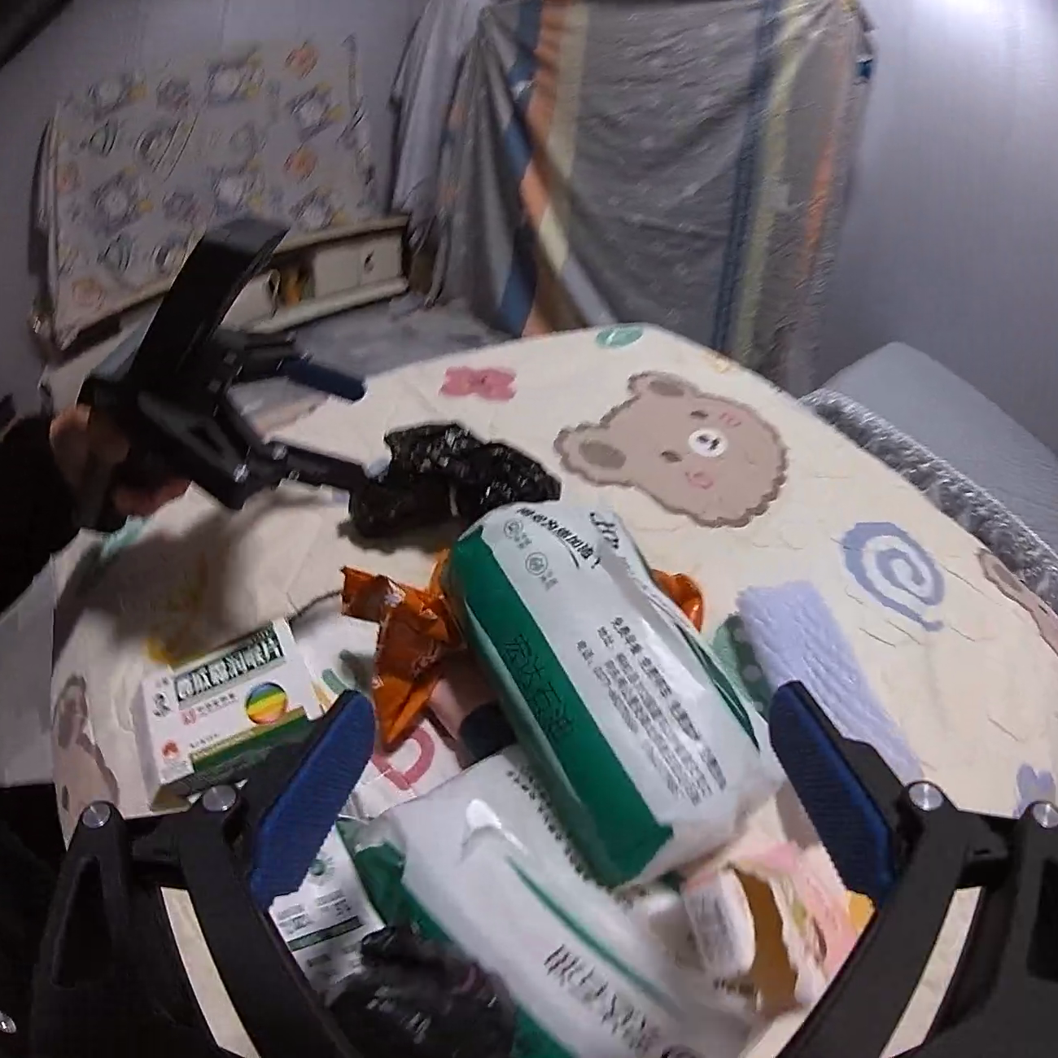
Question: Jaw opening for one of the green-and-white packets?
Answer: I'd estimate 0.078 m.

Question: What's the range from the camera to the small box?
Answer: 0.196 m or so.

Question: I want to know how far the green-and-white packets is from the camera.
Answer: It's about 0.178 m away.

